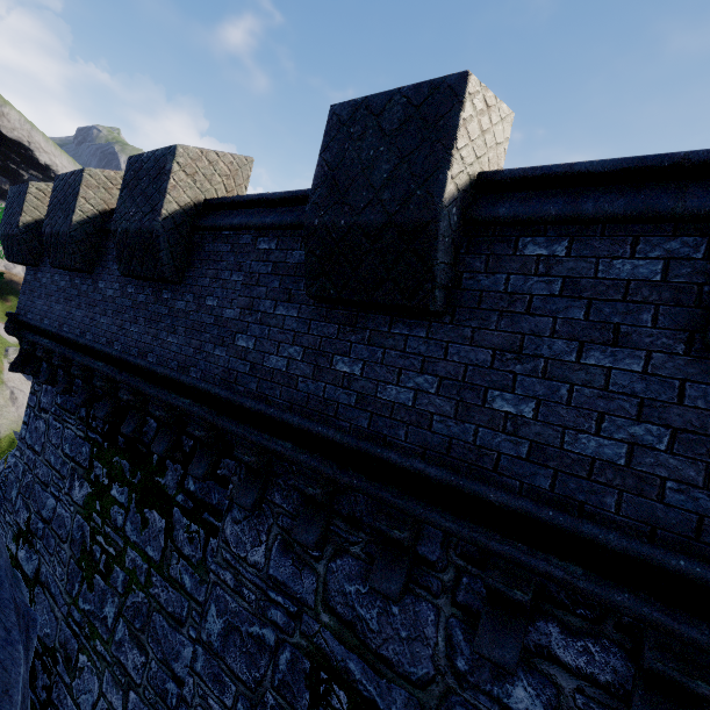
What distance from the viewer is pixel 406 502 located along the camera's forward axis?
3.18 metres

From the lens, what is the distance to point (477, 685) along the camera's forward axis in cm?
311

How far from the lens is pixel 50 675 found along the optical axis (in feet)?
22.6

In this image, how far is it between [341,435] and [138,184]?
15.6 feet

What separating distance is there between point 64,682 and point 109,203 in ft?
28.2

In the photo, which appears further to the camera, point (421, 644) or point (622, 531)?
point (421, 644)

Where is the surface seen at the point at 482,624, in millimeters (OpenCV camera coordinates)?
(1018, 2147, 2993)

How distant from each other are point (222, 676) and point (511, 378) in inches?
199

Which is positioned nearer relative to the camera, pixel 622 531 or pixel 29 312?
pixel 622 531

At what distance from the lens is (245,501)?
452cm

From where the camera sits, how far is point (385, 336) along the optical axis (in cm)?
341

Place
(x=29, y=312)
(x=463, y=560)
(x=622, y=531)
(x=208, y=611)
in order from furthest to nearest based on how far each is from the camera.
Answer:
(x=29, y=312) → (x=208, y=611) → (x=463, y=560) → (x=622, y=531)

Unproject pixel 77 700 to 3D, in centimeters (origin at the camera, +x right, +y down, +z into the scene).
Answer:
(-464, 576, 631)

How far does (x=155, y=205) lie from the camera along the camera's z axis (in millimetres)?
4986

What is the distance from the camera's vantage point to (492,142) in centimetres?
332

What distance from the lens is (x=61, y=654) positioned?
679 centimetres

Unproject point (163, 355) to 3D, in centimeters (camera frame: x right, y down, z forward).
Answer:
(-276, 0, 536)

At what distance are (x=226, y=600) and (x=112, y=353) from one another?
410 centimetres

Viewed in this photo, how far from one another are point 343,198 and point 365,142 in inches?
19.7

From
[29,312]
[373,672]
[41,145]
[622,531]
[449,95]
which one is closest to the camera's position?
[622,531]

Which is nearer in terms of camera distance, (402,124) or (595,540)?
(595,540)

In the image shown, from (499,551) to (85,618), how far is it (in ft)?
24.6

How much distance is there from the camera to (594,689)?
2695 mm
